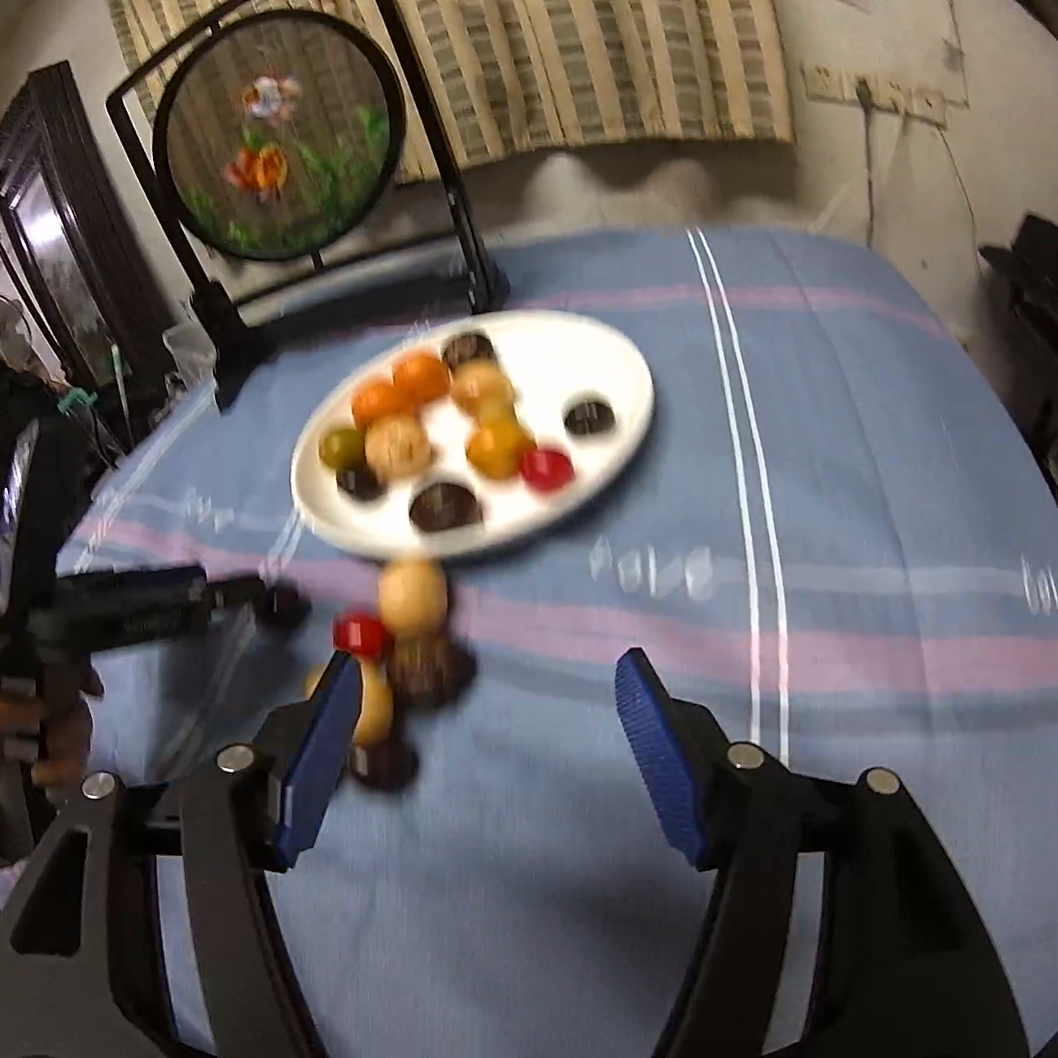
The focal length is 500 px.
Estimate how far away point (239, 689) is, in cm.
27.0
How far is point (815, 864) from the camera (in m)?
0.128
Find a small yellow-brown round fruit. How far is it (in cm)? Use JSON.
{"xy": [414, 589], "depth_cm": 24.6}
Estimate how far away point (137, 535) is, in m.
0.409
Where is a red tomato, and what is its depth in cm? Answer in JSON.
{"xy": [360, 633], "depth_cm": 24.5}
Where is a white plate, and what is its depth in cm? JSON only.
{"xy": [554, 358], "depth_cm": 37.3}
